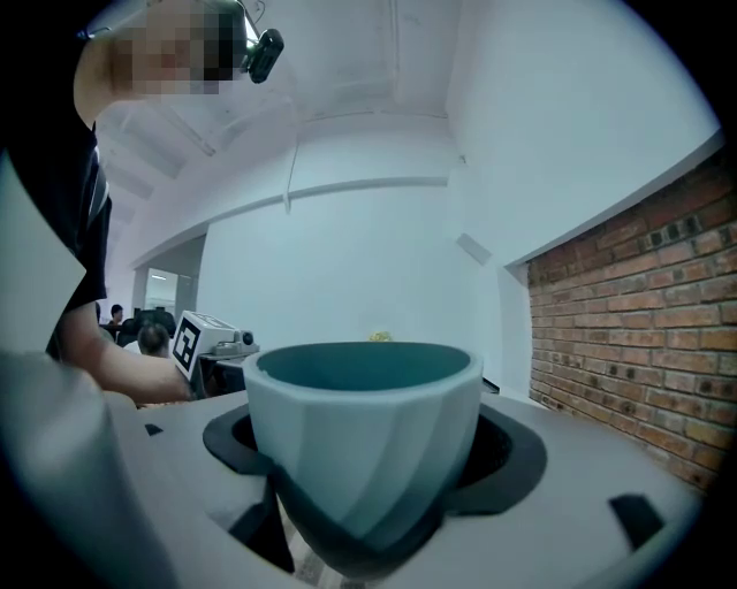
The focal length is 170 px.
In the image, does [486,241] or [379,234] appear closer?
[486,241]

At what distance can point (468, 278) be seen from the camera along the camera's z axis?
1.035 m

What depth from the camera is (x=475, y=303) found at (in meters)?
1.012

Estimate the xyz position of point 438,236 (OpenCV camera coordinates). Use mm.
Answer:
(464, -401, 1092)

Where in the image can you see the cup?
[366,431]

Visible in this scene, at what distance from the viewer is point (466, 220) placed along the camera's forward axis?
3.064ft

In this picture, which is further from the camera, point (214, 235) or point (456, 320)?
point (214, 235)

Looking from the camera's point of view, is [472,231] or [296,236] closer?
[472,231]

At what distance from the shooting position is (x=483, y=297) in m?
1.009

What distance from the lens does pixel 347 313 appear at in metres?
1.092

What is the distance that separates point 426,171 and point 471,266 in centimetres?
77.4

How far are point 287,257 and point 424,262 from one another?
967mm

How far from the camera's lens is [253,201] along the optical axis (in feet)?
4.104

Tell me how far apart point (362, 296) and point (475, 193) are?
1016 mm

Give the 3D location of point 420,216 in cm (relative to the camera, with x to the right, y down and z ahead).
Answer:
(35.9, -55.1, 112.1)

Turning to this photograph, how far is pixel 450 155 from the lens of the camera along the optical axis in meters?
1.099

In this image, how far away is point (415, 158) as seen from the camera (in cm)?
112.7

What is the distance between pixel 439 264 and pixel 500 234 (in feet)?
1.369
